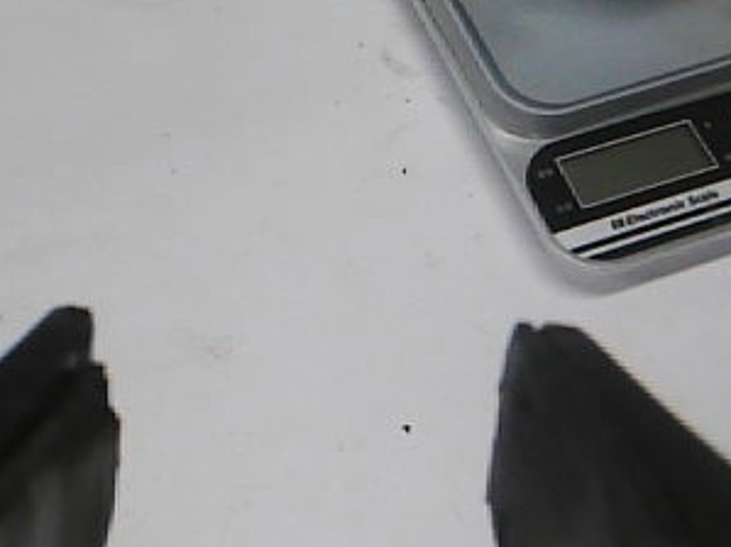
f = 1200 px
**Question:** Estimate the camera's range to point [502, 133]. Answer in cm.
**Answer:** 42.0 cm

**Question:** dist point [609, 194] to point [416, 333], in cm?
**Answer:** 8.1 cm

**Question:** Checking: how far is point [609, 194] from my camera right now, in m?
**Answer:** 0.412 m

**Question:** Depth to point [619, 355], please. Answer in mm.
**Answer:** 409 mm

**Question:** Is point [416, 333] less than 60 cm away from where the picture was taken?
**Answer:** yes

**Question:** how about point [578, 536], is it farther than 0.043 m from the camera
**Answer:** yes

